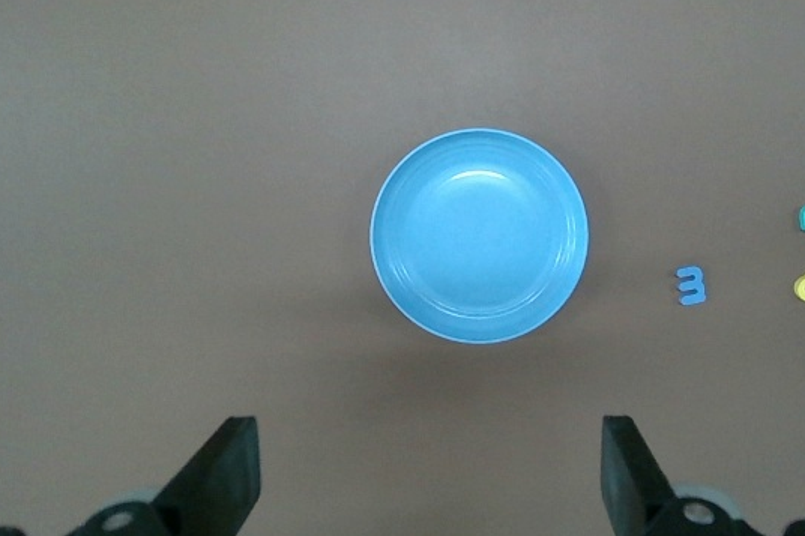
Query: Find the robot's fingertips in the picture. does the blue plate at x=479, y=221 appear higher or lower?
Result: higher
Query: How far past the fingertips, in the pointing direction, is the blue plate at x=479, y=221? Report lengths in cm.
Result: 38.9 cm
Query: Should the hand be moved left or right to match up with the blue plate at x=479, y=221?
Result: right
